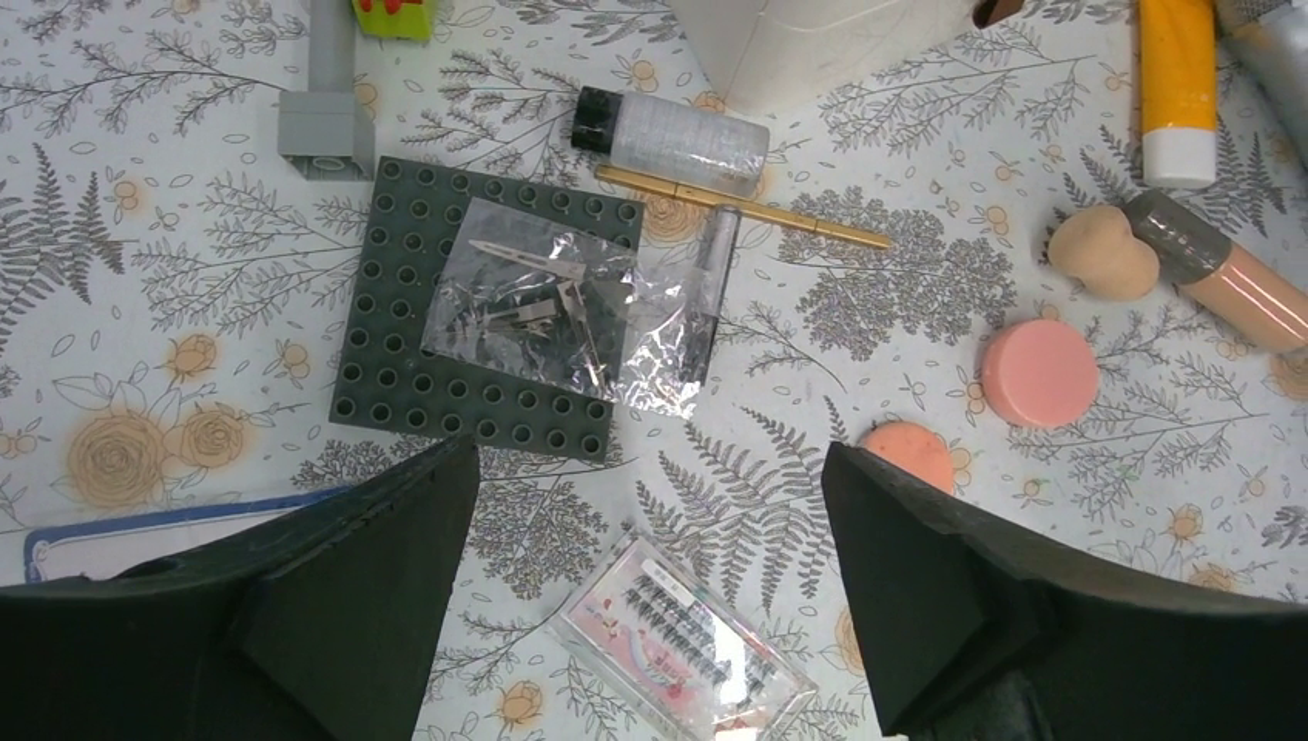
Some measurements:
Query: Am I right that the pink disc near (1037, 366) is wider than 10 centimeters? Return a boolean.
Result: False
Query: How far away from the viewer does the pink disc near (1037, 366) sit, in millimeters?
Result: Looks like 332 millimeters.
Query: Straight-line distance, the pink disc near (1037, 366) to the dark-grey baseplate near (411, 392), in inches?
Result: It's about 12.0 inches.
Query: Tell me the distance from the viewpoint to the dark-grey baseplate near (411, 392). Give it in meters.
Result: The dark-grey baseplate near (411, 392) sits about 0.301 meters away.
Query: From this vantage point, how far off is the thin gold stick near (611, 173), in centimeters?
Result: Depth: 32.8 centimeters.
